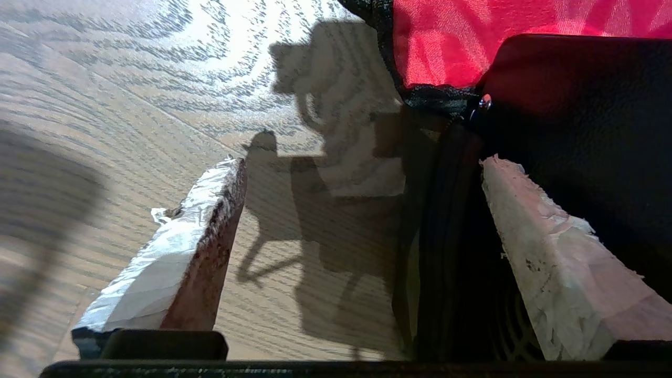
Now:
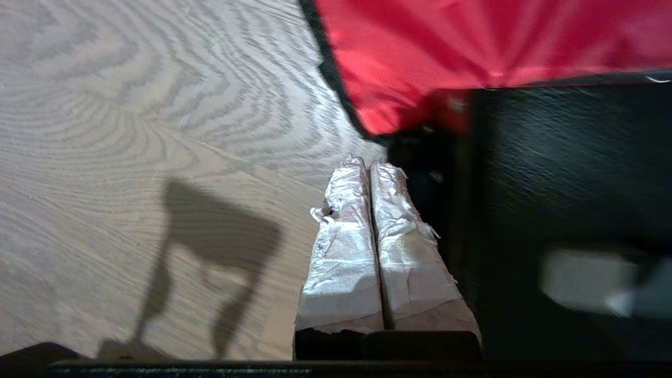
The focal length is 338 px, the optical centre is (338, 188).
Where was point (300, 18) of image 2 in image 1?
out of view
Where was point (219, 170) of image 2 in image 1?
out of view
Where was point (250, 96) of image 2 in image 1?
out of view
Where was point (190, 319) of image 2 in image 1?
out of view
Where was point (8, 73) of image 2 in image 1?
out of view
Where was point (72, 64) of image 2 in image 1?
out of view
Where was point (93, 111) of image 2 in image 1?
out of view
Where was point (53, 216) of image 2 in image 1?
out of view
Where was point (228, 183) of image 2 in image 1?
out of view
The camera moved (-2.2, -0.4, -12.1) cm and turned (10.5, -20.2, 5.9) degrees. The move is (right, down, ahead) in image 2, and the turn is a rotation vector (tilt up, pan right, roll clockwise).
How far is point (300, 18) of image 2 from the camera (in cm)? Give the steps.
Same point in image 1: out of view, so can't triangulate
Depth by eye ≈ 29.5 cm
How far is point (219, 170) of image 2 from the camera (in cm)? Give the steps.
Same point in image 1: out of view, so can't triangulate
Depth by eye ≈ 34.9 cm
